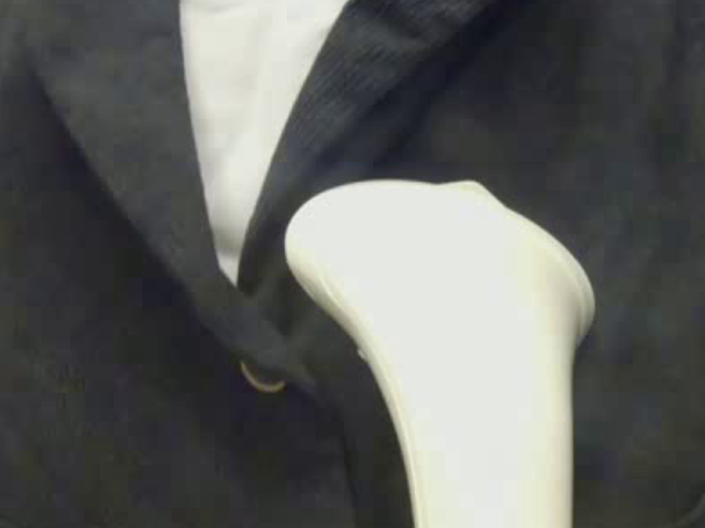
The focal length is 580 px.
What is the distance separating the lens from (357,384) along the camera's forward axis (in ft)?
0.71

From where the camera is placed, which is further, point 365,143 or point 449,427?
point 365,143

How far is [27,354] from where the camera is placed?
215mm

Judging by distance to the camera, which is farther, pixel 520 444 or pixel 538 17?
pixel 538 17

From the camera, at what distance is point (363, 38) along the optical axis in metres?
0.21

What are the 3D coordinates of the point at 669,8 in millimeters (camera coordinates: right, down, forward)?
(131, -140, 210)

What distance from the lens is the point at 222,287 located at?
19.4cm

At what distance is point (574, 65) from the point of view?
0.21 m

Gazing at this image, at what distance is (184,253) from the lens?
0.611ft

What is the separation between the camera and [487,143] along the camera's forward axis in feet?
0.71

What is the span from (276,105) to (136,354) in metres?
0.12

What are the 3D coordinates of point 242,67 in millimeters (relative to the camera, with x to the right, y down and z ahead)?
(-49, -91, 221)

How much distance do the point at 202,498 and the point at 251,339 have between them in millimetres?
84

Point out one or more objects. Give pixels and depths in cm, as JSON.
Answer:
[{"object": "button", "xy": [260, 381], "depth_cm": 20.6}, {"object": "dark jacket", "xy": [127, 269], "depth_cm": 21.0}, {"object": "white shirt", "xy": [264, 51], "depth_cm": 22.2}, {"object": "white steamer", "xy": [462, 391], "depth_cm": 11.9}]

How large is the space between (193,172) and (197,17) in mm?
88

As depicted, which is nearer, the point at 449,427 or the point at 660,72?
the point at 449,427

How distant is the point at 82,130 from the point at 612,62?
0.677 ft

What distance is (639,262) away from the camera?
0.20 m
